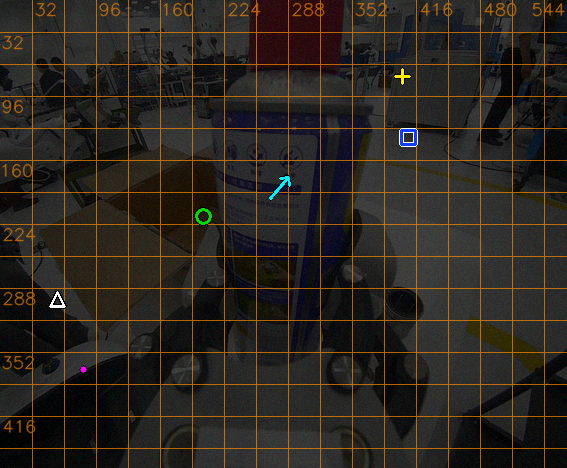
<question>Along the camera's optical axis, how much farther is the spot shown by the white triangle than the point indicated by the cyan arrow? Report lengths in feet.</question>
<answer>The range offset of the spot shown by the white triangle beyond the point indicated by the cyan arrow is 3.5 feet.</answer>
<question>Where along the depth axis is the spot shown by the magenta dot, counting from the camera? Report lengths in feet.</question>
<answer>The distance from the camera to the spot shown by the magenta dot comes out to 1.8 feet.</answer>
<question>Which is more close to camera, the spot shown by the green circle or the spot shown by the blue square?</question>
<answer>Depth-wise, of the spot shown by the green circle and the spot shown by the blue square, the nearer is the spot shown by the green circle.</answer>
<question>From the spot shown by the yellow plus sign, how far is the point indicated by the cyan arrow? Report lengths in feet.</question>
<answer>In the real scene, the spot shown by the yellow plus sign and the point indicated by the cyan arrow are separated by 12.0 feet, point to point.</answer>
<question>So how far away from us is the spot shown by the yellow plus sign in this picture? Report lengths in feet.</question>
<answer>Looking through the camera, the spot shown by the yellow plus sign is about 8.7 feet away.</answer>
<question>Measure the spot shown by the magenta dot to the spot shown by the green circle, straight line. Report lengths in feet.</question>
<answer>Straight-line distance, the spot shown by the magenta dot to the spot shown by the green circle: 1.8 feet.</answer>
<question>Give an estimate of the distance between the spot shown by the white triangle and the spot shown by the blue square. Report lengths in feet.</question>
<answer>Going straight from the spot shown by the white triangle to the spot shown by the blue square covers 12.3 feet.</answer>
